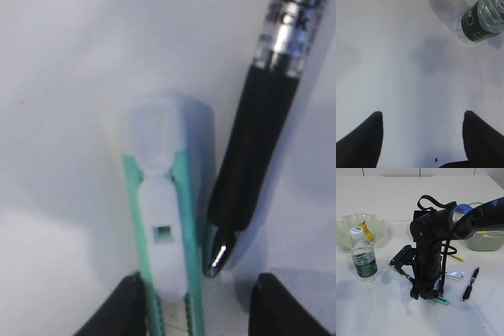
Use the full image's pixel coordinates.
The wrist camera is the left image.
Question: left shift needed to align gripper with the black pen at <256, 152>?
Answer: No

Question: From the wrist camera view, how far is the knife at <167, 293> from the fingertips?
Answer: 0.013 m

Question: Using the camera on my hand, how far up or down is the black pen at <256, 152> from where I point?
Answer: 0.040 m up

